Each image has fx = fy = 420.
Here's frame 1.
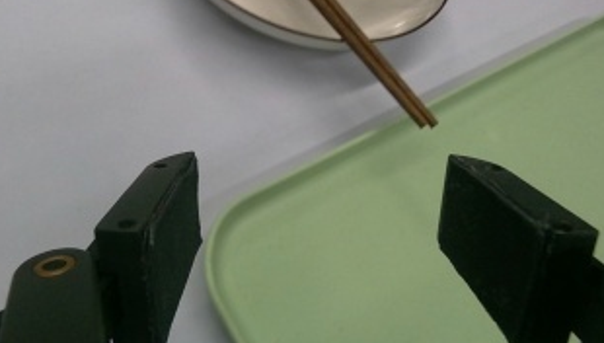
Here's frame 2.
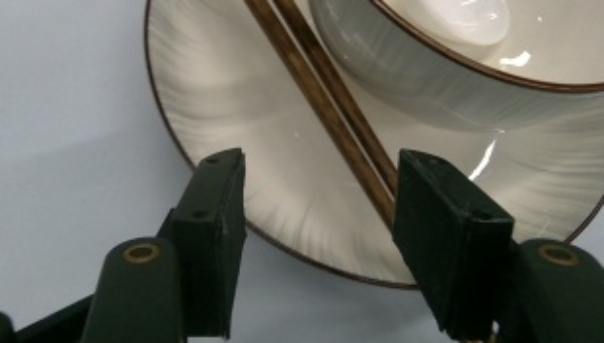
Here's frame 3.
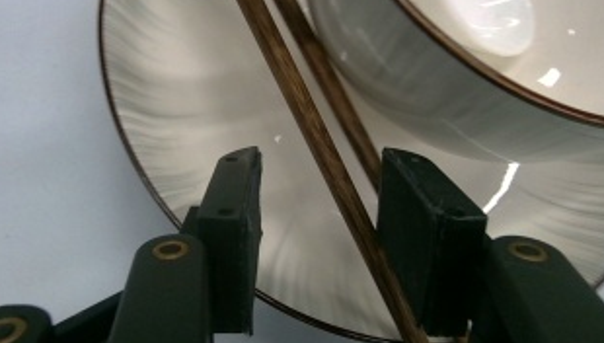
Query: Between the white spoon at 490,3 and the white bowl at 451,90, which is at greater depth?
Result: white spoon
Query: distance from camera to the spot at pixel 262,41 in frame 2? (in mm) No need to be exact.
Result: 178
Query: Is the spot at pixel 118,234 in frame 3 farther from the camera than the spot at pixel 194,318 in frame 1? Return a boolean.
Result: false
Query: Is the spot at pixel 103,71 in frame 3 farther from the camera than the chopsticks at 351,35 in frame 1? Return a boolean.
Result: false
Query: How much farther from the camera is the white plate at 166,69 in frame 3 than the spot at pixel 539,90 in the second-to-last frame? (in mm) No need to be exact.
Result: 27
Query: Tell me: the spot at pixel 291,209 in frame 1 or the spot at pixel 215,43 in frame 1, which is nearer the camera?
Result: spot at pixel 291,209 in frame 1
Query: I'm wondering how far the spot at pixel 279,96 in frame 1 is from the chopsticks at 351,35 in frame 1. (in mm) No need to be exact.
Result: 49
